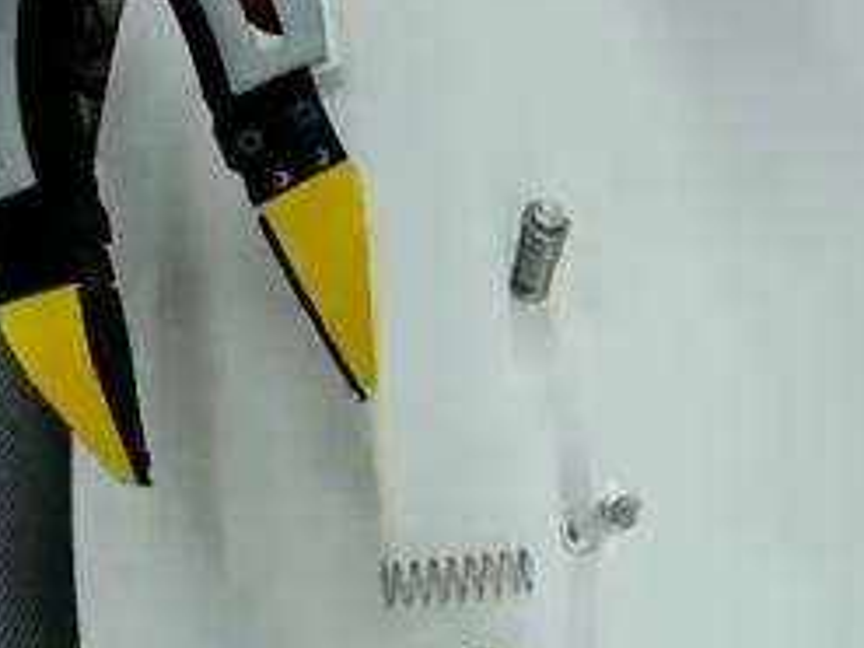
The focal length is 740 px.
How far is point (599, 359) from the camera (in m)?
0.281
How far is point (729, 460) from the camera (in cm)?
27.1
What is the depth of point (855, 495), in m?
0.268
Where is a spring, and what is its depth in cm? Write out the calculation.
Pixel: (438, 583)
Edge pixels: (382, 588), (531, 571)
Size in pixels = sqrt((531 - 382)^2 + (588 - 571)^2) = 150 px
Real size ≈ 5.3 cm
Distance = focal length * real size / size in pixels = 740 * 5.3 / 150 = 26.1 cm
